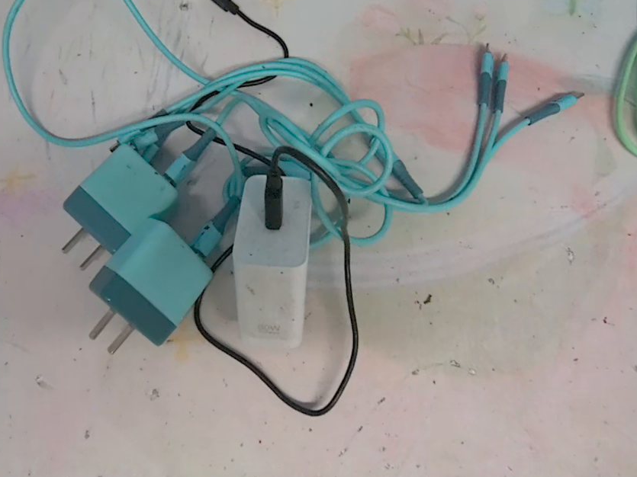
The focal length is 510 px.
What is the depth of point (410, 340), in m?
0.271
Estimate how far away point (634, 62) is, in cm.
32.4
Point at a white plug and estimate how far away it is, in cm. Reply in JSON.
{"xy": [270, 253], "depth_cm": 21.3}
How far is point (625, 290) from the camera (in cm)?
27.8
